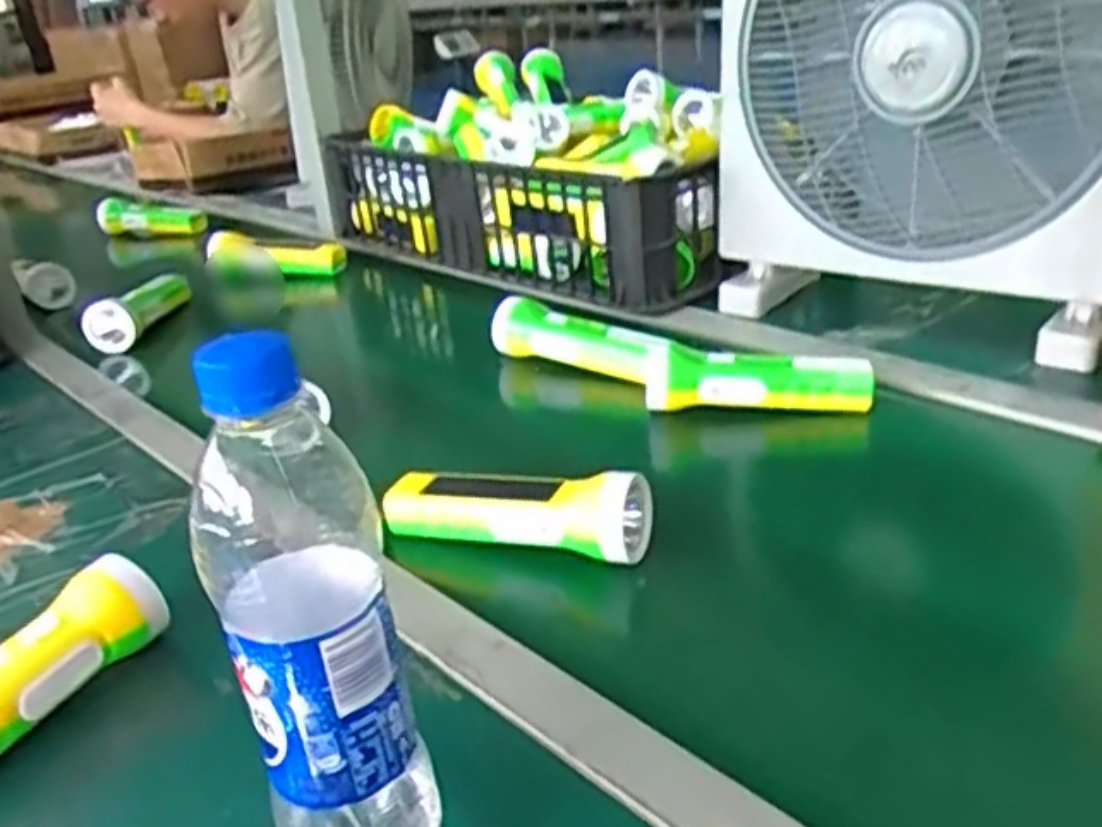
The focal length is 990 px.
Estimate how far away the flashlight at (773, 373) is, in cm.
76.6
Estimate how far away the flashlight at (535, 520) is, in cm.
62.2
